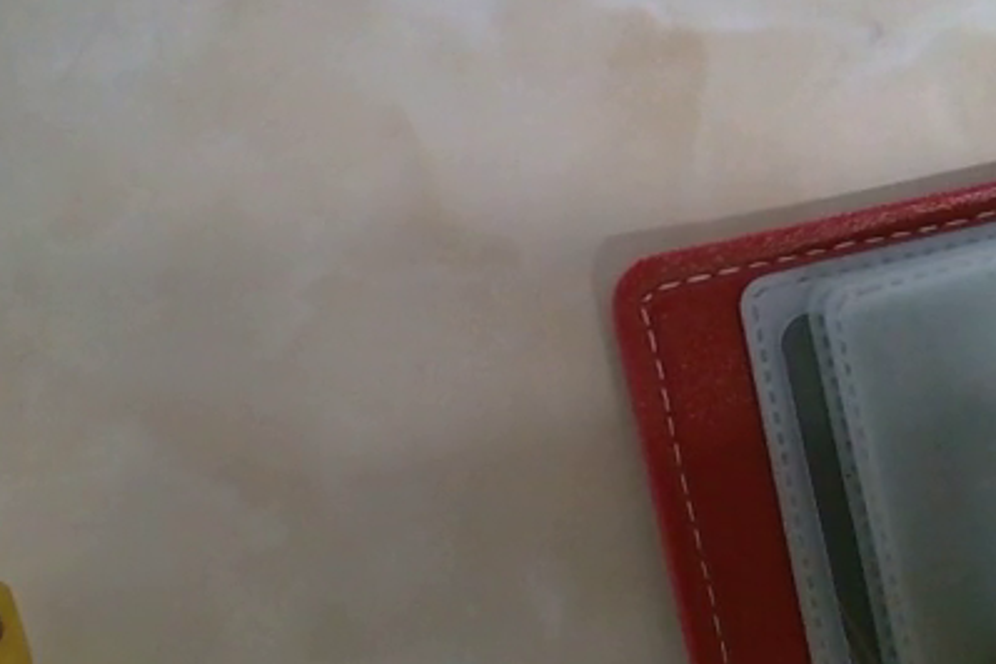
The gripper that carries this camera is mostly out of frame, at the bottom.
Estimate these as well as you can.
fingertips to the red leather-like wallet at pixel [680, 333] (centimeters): 3.5
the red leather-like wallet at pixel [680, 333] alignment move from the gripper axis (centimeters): right: 1.7, then up: 2.2
